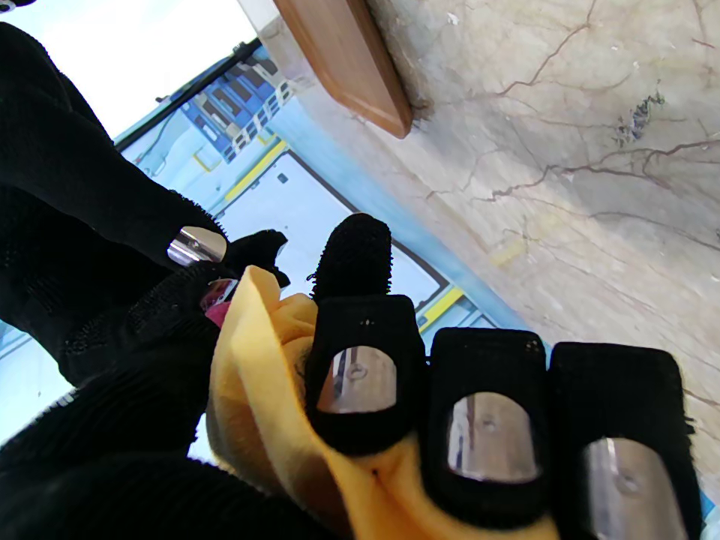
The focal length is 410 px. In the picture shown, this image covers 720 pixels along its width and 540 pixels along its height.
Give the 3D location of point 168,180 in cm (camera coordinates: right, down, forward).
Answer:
(-42.2, -19.7, 95.5)

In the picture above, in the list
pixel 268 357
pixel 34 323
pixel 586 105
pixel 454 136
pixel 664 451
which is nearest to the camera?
pixel 664 451

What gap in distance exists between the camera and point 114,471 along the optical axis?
0.224 feet

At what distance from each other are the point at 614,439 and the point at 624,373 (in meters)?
0.016

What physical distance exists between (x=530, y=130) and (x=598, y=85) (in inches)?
2.40

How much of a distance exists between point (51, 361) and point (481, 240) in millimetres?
773

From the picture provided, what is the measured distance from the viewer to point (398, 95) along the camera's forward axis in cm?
33.5

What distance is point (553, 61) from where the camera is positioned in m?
0.174

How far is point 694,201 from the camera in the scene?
0.501ft

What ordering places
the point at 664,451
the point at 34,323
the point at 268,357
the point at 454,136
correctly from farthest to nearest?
1. the point at 454,136
2. the point at 34,323
3. the point at 268,357
4. the point at 664,451

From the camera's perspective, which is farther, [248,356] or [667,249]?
[667,249]

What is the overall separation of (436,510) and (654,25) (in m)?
0.155

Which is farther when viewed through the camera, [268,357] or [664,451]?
[268,357]

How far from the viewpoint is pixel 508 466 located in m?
0.077

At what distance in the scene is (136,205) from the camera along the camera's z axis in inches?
5.03

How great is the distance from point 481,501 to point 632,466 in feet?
0.098

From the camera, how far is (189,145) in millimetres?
959

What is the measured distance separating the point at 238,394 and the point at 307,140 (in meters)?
0.816

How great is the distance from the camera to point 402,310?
4.14 inches

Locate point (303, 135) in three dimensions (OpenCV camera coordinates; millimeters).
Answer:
(-114, -276, 869)

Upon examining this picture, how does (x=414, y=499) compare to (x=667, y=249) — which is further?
(x=667, y=249)

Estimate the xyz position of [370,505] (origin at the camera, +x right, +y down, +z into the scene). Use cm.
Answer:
(0.2, 4.6, 7.8)

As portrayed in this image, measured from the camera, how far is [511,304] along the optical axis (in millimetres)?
484
